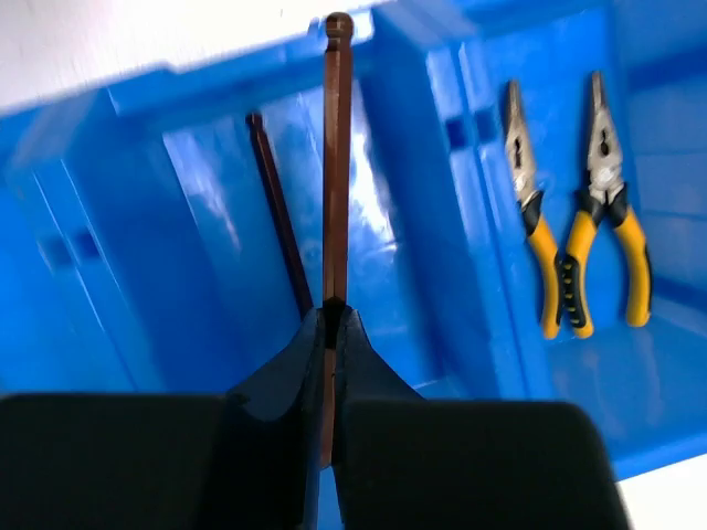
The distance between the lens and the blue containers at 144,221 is 8 in.
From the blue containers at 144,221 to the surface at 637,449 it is 10 in.
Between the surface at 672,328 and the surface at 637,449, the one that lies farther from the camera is the surface at 672,328.
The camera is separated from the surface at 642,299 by 11 in.
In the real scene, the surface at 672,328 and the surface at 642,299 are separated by 1 in, point to point.
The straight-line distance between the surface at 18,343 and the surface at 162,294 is 6 in.
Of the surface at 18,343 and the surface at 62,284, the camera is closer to the surface at 62,284.
